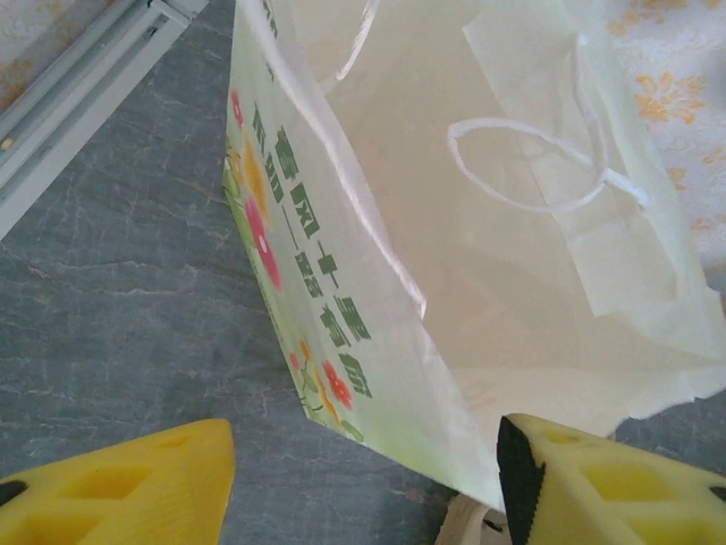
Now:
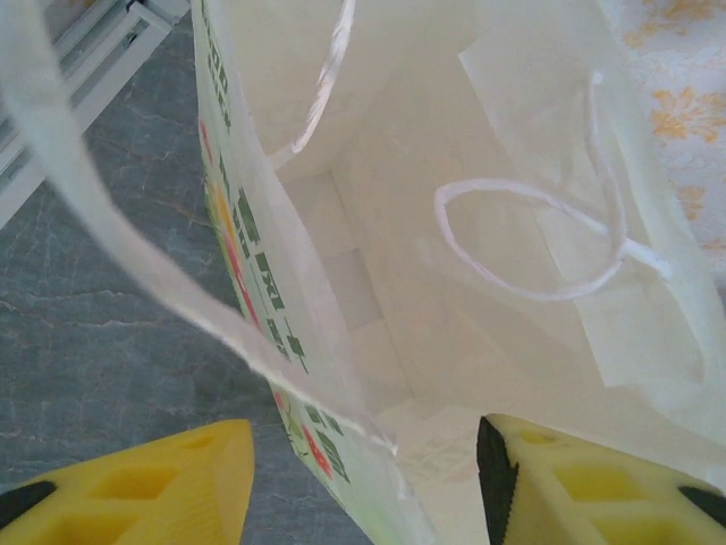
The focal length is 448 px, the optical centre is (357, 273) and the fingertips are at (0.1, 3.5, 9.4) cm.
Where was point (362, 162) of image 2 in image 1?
[369, 142]
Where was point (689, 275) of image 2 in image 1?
[663, 206]
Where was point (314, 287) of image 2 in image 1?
[354, 187]
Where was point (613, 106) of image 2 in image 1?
[596, 64]
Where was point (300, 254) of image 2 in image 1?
[340, 163]
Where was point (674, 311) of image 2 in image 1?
[649, 237]
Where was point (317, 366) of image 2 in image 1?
[349, 268]
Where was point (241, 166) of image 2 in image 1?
[284, 105]
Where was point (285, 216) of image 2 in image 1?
[331, 134]
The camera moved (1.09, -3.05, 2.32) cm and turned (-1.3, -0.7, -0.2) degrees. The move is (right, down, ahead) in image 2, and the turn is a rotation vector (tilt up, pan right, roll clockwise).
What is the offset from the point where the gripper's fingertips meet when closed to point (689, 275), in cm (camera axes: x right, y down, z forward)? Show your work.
In image 1: (663, 206)
Lens distortion: small
With the camera's turn undone = (663, 206) rotated by (1.3, 0.7, 0.2) degrees = (672, 196)
Parallax in y = 196 - 275 = -79 px
Pixels from centre = 196 - 273 = -77 px
Depth = (focal length * move down - pixels from centre * move ahead) / parallax = (448 * (-3.05) - (-77) * 2.32) / (-79) = (-1366.4 - (-178.64)) / (-79) = -1187.76 / (-79) = 15.0 cm
Right of the camera = (x - centre x) * depth / focal length = (689 - 357) * 15.0 / 448 = 11.1 cm
Down from the camera = (y - centre y) * depth / focal length = (275 - 273) * 15.0 / 448 = 0.1 cm
Offset = (right, down, depth) - fingertips = (11.1, 0.1, 15.0) - (0.1, 3.5, 9.4) = (11.0, -3.4, 5.6) cm
Between the fingers? no
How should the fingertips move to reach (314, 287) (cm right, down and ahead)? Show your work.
In image 1: (354, 187)
Lens distortion: small
With the camera's turn undone = (354, 187) rotated by (1.3, 0.7, 0.2) degrees = (360, 176)
Parallax in y = 176 - 287 = -111 px
Pixels from centre = 176 - 273 = -97 px
Depth = (focal length * move down - pixels from centre * move ahead) / parallax = (448 * (-3.05) - (-97) * 2.32) / (-111) = (-1366.4 - (-225.04)) / (-111) = -1141.36 / (-111) = 10.3 cm
Right of the camera = (x - centre x) * depth / focal length = (314 - 357) * 10.3 / 448 = -1.0 cm
Down from the camera = (y - centre y) * depth / focal length = (287 - 273) * 10.3 / 448 = 0.3 cm
Offset = (right, down, depth) - fingertips = (-1.0, 0.3, 10.3) - (0.1, 3.5, 9.4) = (-1.1, -3.2, 0.9) cm
Between the fingers? no
